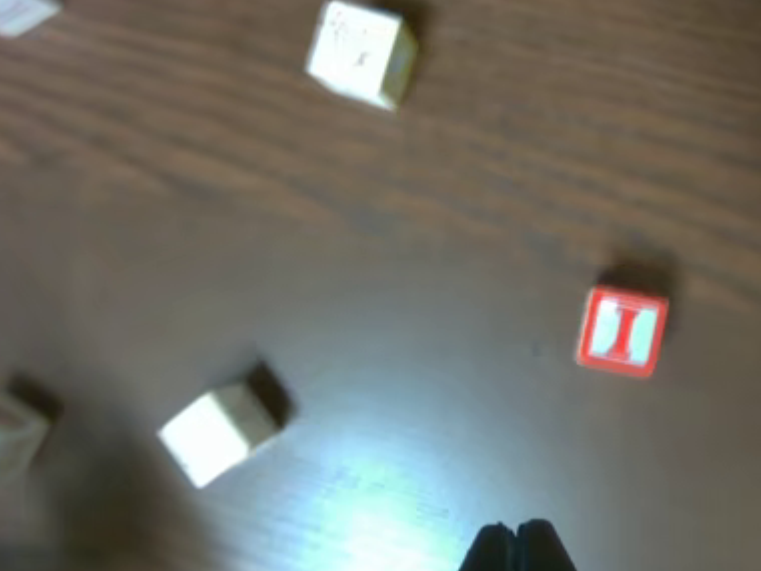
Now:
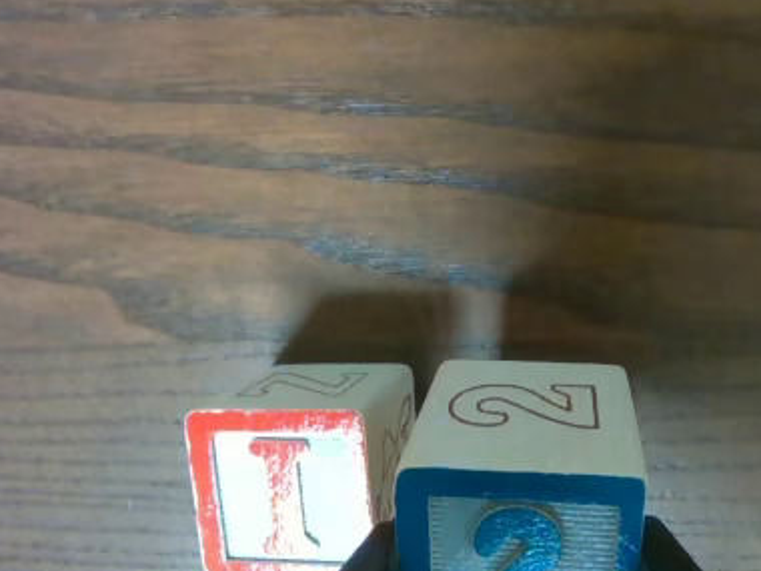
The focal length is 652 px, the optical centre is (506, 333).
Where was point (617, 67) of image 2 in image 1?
out of view
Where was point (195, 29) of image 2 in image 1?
[599, 135]
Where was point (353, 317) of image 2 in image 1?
[634, 274]
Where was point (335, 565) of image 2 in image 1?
[636, 365]
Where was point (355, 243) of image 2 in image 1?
[645, 242]
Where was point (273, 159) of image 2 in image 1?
[618, 197]
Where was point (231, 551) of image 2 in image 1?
[592, 352]
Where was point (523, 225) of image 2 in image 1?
[722, 251]
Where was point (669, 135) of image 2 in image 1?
out of view
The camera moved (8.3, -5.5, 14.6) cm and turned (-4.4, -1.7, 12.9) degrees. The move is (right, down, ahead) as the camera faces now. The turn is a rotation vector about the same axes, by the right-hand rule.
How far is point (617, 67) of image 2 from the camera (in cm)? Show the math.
Match in image 1: out of view, so can't triangulate
Depth by eye ≈ 11.3 cm
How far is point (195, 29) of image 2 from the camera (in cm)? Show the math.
Match in image 1: (599, 135)
Lens distortion: small
Corrected for the turn = (599, 135) rotated by (4.4, 1.7, -12.9) degrees = (568, 60)
Disparity in x = 568 − 195 = 373 px
Pixels from centre = 568 − 506 = 62 px
Depth = (focal length × move right − pixels from centre × move ahead) / disparity = (652 × 8.3 − 62 × 14.6) / 373 = (5411.6 − 905.2) / 373 = 4506.4 / 373 = 12.1 cm
